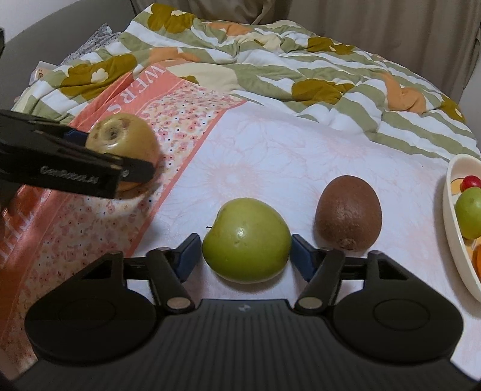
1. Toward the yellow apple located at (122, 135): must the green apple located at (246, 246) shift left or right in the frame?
left
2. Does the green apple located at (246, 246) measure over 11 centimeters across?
nope
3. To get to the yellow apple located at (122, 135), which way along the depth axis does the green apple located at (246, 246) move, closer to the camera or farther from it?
farther
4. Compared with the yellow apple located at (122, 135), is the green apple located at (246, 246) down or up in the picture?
down
